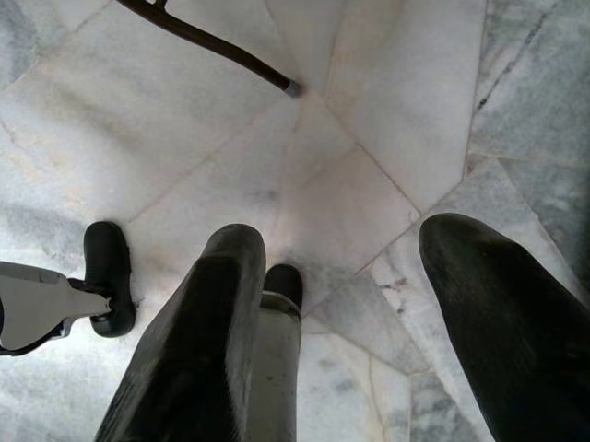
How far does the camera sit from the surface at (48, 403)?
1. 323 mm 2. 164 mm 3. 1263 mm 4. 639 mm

4.

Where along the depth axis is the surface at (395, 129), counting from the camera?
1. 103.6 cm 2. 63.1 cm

2.

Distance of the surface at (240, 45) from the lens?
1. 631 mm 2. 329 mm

1.

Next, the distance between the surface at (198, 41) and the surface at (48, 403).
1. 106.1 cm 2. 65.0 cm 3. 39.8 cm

2.

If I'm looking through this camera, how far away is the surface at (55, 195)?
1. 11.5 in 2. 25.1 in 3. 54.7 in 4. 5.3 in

2.

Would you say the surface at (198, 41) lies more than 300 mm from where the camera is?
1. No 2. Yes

2.

